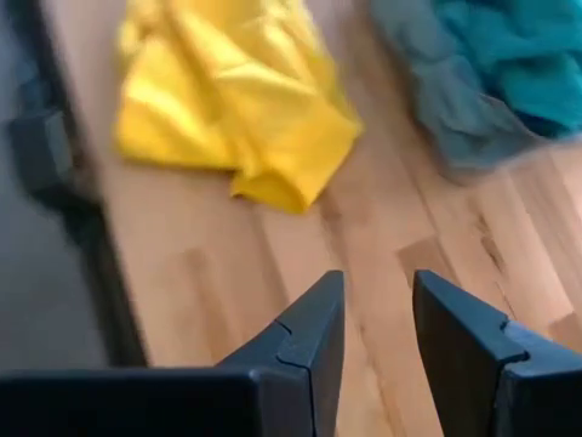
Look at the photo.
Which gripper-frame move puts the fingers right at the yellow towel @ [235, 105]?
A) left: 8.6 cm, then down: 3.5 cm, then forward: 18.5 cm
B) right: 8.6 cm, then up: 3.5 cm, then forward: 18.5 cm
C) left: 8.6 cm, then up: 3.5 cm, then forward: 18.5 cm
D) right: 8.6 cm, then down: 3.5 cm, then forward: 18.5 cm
C

